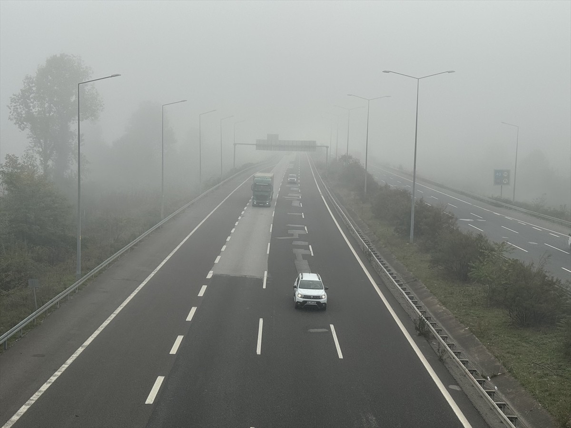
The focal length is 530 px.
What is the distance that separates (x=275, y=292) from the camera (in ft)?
82.3

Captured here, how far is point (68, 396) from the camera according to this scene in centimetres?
1392

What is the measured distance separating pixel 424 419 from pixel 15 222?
1230 inches

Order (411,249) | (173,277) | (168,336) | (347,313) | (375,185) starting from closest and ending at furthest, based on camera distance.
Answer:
(168,336), (347,313), (173,277), (411,249), (375,185)

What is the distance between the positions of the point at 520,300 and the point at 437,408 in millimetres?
7681

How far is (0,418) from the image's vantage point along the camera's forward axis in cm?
1276

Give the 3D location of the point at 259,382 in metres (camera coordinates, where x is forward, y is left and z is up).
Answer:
(15.14, 0.75, -4.85)

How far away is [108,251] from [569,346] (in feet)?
82.1

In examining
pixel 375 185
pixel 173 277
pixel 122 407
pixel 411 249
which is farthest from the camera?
pixel 375 185

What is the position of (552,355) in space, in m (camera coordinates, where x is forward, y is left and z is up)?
(16.66, -8.45, -4.49)

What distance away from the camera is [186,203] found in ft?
174

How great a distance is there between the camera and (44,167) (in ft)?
215

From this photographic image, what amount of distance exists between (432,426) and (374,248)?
2250 centimetres

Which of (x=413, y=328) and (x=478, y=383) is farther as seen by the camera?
(x=413, y=328)

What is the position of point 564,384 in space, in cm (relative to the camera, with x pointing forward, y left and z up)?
(1460, -775, -473)

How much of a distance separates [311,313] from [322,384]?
7.20 m

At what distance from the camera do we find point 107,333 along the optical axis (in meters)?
18.9

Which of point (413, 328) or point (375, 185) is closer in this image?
point (413, 328)

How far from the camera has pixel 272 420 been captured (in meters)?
12.9

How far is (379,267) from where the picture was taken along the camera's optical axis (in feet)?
97.6

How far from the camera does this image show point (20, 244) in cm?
3391

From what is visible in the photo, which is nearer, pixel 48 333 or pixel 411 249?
pixel 48 333

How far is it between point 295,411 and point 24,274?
19.6m
